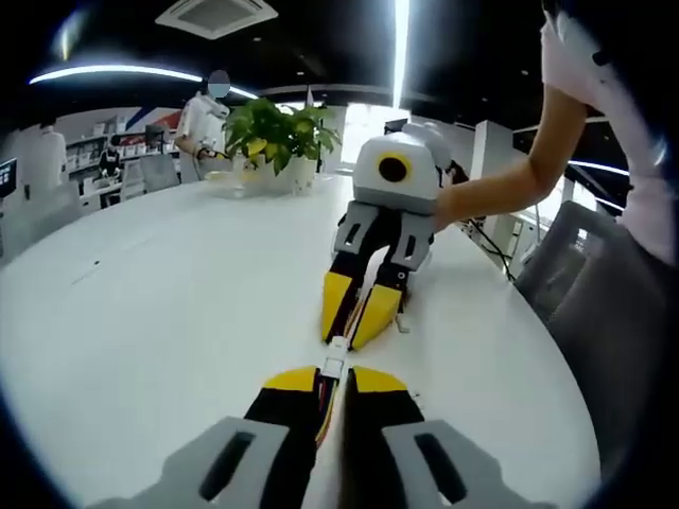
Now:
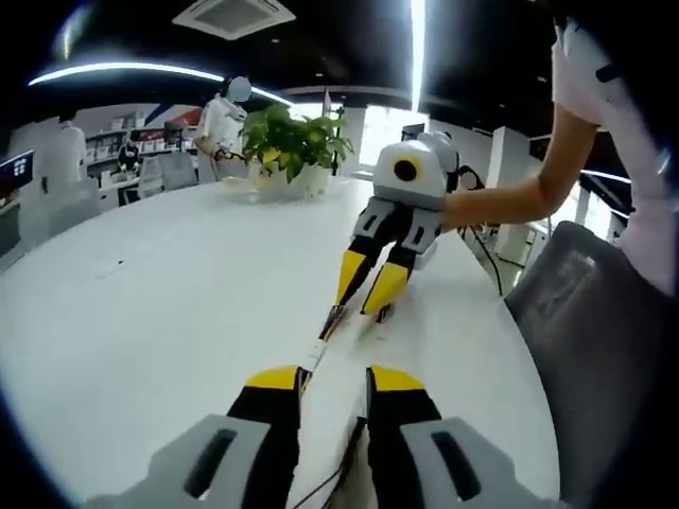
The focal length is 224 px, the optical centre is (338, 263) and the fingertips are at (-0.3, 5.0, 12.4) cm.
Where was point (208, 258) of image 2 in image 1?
[192, 253]
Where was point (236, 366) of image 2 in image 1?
[232, 365]
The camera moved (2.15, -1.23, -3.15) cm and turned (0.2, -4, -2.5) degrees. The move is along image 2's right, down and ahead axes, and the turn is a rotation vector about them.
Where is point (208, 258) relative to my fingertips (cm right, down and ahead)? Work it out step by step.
Match in image 1: (192, 253)
Lens distortion: too large to triangulate
Estimated depth: about 29.6 cm
Right of the camera: about -19.5 cm
Down from the camera: about -0.8 cm
From the fingertips = (right, down, depth) - fingertips = (-19.5, -0.8, 29.6) - (-0.3, 5.0, 12.4) = (-19.2, -5.8, 17.2) cm
Between the fingers? no
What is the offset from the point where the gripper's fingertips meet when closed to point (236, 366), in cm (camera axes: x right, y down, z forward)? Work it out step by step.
Match in image 1: (232, 365)
Lens distortion: too large to triangulate
Estimated depth: about 14.8 cm
Right of the camera: about -8.0 cm
Down from the camera: about 8.0 cm
From the fingertips = (right, down, depth) - fingertips = (-8.0, 8.0, 14.8) - (-0.3, 5.0, 12.4) = (-7.7, 3.0, 2.4) cm
Between the fingers? no
